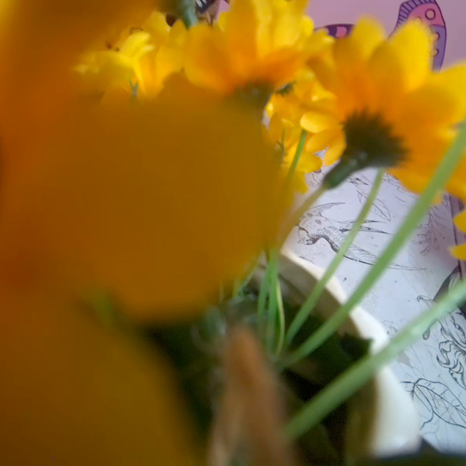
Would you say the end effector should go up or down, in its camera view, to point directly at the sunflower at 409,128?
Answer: Up.
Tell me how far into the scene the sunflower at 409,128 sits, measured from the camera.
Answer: Approx. 6.0 centimetres.
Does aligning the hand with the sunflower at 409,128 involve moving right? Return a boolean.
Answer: True
